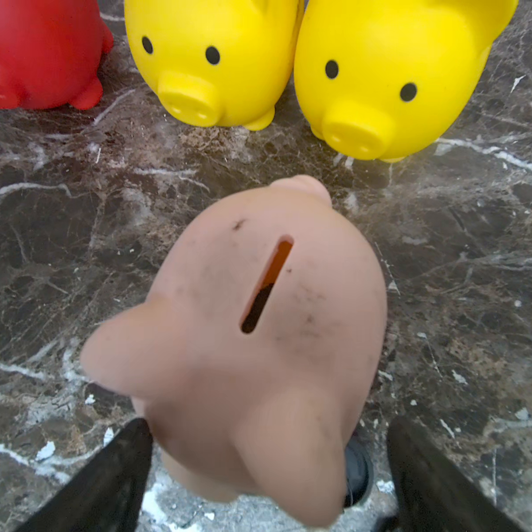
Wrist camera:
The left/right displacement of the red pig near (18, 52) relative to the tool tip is 14.9 centimeters left.
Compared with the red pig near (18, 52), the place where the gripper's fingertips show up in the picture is lower.
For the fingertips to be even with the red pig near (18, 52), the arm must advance 14.4 centimeters.
